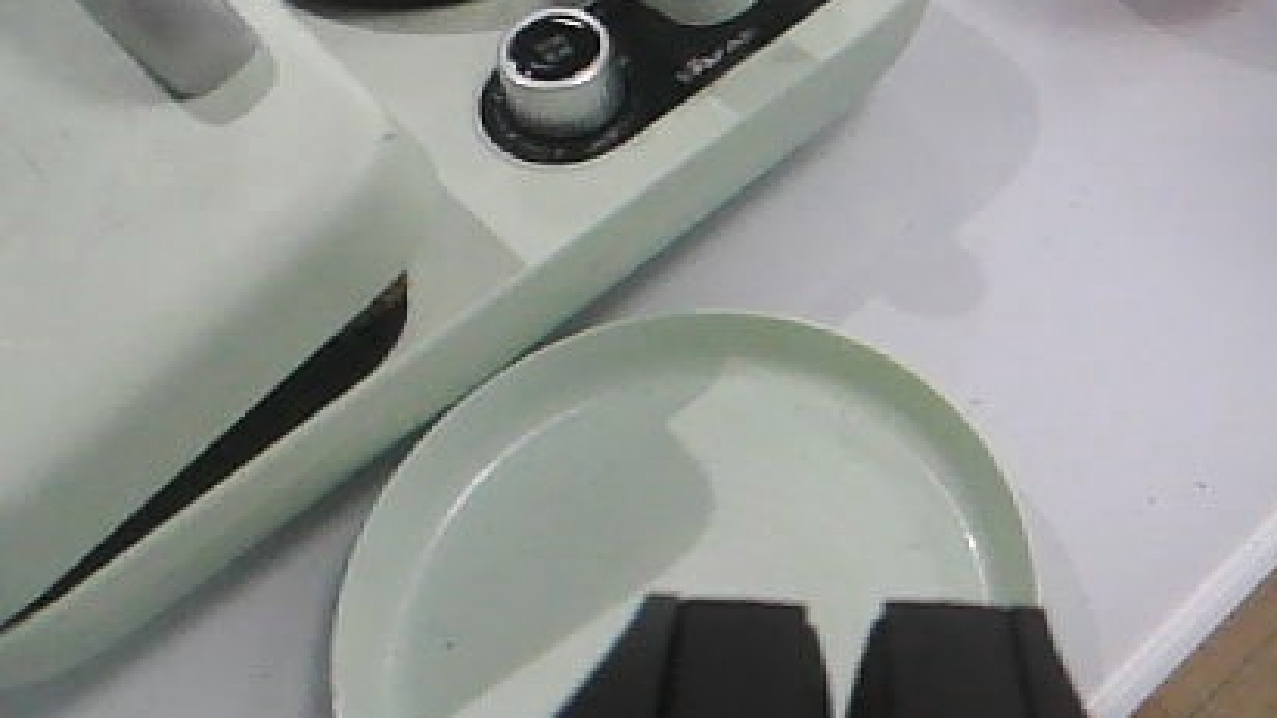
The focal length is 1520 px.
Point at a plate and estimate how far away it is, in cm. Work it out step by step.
Pixel: (709, 452)
Edges: (337, 632), (985, 448)
Size in the image = sqrt((985 - 337)^2 + (632 - 448)^2) = 674 px
True size: about 17.8 cm
Depth = focal length * true size / size in the image = 1520 * 17.8 / 674 = 40.1 cm
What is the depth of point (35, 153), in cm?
36.1
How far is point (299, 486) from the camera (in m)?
0.40
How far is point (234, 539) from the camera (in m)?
0.39
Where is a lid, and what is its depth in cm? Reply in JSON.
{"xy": [94, 256], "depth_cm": 34.8}
